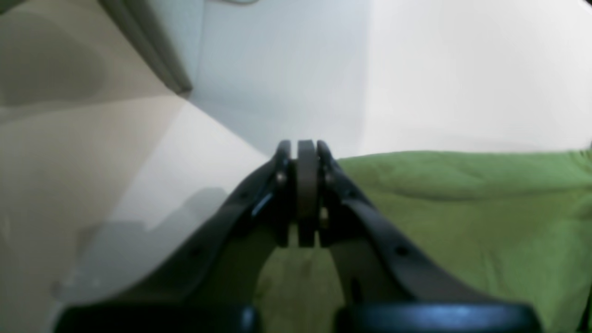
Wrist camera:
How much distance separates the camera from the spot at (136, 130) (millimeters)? 253 millimeters
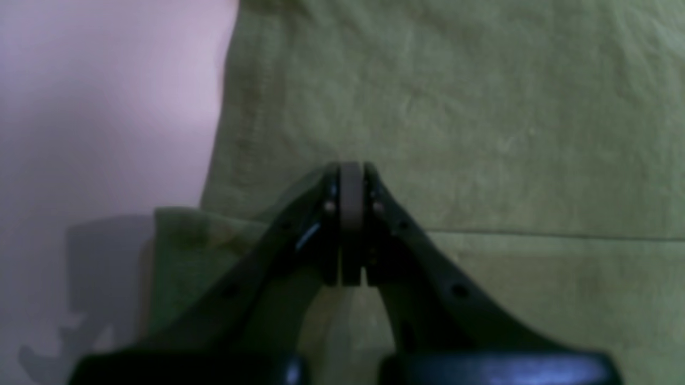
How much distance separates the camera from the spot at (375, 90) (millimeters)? 121 millimeters
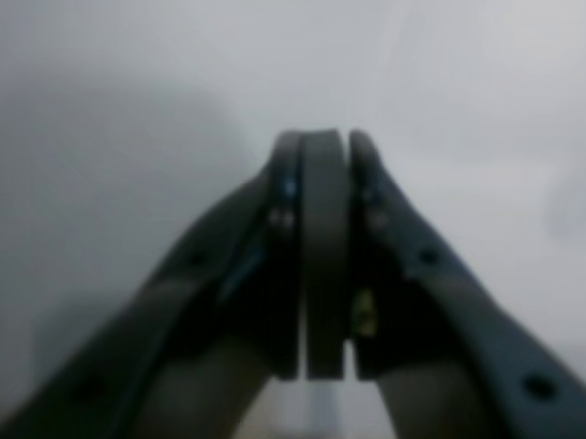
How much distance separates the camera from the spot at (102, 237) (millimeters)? 149 millimeters
